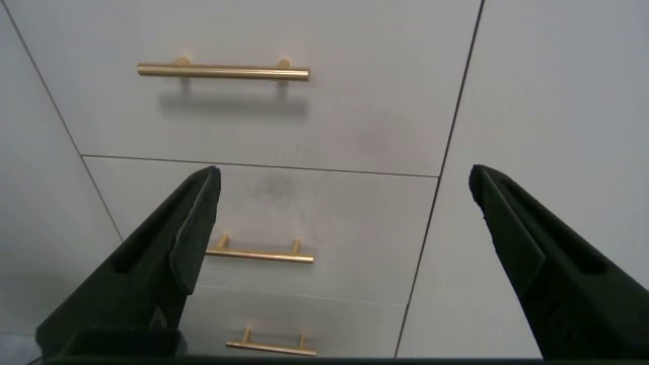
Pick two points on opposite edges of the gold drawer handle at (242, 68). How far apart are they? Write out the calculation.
Real size ≈ 13.9 cm
Edge pixels: (137, 67), (309, 70)
Size in the image = sqrt((309 - 137)^2 + (70 - 67)^2) = 172 px
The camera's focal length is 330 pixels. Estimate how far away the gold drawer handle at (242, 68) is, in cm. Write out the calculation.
Depth = focal length * real size / size in the image = 330 * 13.9 / 172 = 26.7 cm
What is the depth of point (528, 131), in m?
0.307
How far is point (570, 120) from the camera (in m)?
0.297
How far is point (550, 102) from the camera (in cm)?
28.8
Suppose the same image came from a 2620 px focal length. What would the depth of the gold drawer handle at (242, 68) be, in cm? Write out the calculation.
Depth = focal length * real size / size in the image = 2620 * 13.9 / 172 = 211.7 cm
